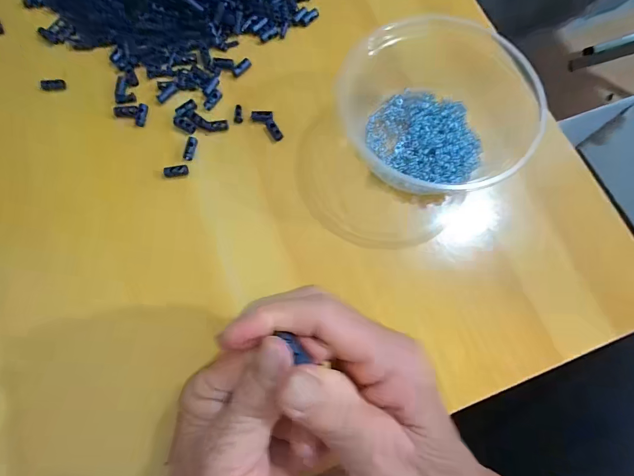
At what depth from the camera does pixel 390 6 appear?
0.335m

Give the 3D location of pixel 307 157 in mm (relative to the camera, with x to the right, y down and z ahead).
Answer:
(-8, -67, 285)

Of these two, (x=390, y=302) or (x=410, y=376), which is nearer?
(x=410, y=376)

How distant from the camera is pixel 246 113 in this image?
0.291 meters

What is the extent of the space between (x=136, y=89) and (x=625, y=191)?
2.618ft

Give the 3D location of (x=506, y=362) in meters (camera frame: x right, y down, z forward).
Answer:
(0.134, 0.088, 0.243)

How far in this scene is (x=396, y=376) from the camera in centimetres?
14.1

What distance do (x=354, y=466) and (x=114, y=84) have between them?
332mm

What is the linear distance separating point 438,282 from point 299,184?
13.2 cm

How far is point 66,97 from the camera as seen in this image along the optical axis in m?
0.292

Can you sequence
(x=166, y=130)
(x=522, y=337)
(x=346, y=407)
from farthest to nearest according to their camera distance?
(x=166, y=130)
(x=522, y=337)
(x=346, y=407)

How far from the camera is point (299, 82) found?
30.3cm

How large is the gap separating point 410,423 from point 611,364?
12.05 inches

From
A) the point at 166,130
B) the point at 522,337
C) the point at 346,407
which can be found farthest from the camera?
the point at 166,130

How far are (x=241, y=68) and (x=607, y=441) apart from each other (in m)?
0.459

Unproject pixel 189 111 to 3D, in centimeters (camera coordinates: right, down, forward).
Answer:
(-10.8, -10.7, 29.0)

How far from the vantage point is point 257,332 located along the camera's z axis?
14.3 centimetres

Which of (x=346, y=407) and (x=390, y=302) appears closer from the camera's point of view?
(x=346, y=407)

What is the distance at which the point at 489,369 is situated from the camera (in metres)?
0.242

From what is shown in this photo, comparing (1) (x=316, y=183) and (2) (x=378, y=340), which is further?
(1) (x=316, y=183)

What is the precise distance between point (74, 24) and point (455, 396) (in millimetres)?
438

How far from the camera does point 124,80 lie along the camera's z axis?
0.976 ft

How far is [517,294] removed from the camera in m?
0.253
